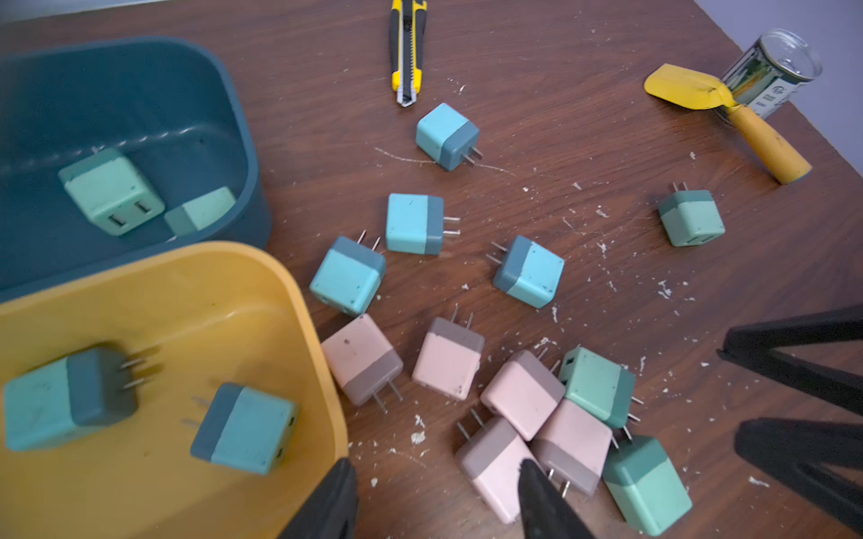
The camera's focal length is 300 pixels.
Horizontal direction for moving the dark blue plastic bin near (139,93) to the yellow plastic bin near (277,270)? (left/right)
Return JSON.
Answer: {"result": "right"}
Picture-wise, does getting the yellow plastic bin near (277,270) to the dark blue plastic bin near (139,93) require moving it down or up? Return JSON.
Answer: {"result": "up"}
